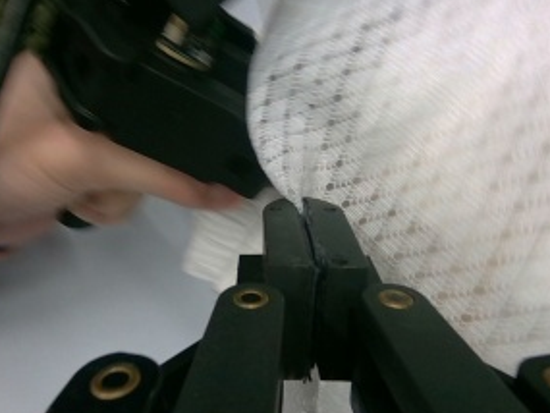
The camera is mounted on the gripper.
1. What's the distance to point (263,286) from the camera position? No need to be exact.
7 cm
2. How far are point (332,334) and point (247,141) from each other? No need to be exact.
7 cm
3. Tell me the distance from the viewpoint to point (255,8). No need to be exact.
30 cm
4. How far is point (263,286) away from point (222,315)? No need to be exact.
1 cm
